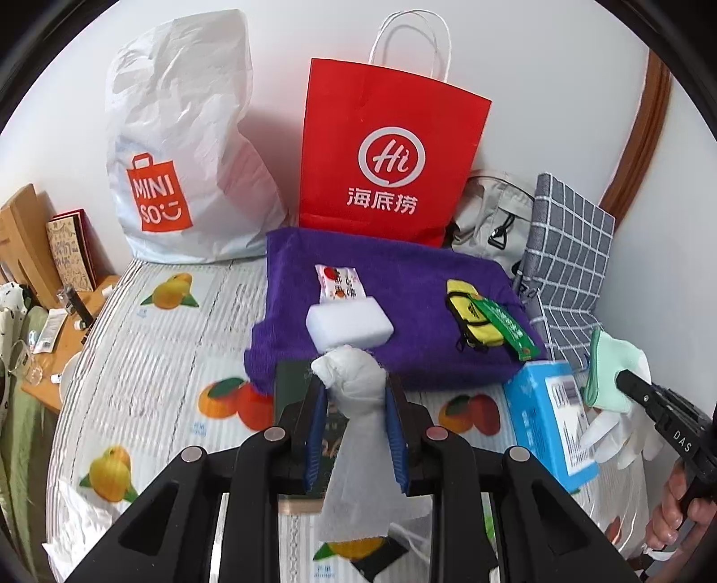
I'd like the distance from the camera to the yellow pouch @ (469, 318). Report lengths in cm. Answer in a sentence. The distance from the camera to the yellow pouch @ (469, 318) is 32.7 cm.
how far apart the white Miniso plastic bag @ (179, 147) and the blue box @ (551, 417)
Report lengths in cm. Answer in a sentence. The actual distance between the white Miniso plastic bag @ (179, 147) and the blue box @ (551, 417) is close to 46.3 cm.
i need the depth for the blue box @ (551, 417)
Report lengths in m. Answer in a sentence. From where the picture was taken, the blue box @ (551, 417) is about 0.216 m away.
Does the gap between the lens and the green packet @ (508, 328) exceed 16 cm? Yes
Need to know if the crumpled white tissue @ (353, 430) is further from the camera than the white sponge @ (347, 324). No
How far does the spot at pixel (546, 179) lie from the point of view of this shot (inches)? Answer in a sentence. From where the picture was taken, the spot at pixel (546, 179) is about 11.9 in away.
